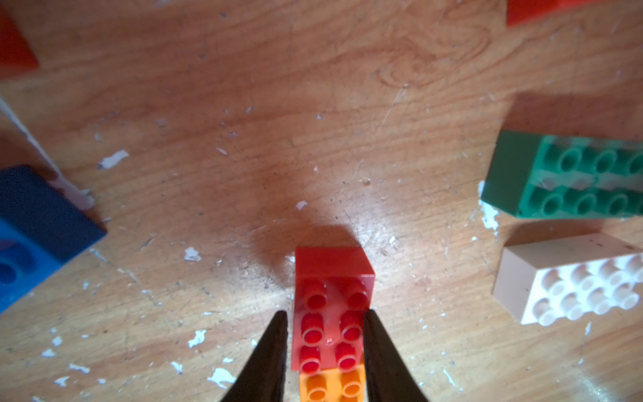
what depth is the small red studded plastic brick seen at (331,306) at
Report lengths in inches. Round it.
About 4 inches
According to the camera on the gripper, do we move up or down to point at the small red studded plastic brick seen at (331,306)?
Up
